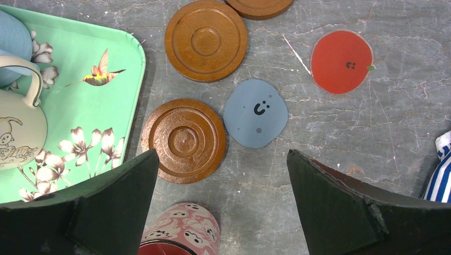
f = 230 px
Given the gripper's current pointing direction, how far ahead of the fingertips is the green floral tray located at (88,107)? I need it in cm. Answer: About 13.4 cm, forward only.
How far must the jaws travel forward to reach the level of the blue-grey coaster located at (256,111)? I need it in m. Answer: 0.127 m or so.
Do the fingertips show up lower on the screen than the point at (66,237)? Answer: No.
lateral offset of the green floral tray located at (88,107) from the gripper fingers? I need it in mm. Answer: I'd say 181 mm left.
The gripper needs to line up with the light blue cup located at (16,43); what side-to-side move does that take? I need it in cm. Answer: It comes to 26.0 cm left.
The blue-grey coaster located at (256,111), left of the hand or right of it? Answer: Right for the blue-grey coaster located at (256,111).
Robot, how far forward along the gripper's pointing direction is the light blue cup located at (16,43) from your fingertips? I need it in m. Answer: That'd be 0.182 m.
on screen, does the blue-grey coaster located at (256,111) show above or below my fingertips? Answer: The blue-grey coaster located at (256,111) appears above the fingertips in the picture.
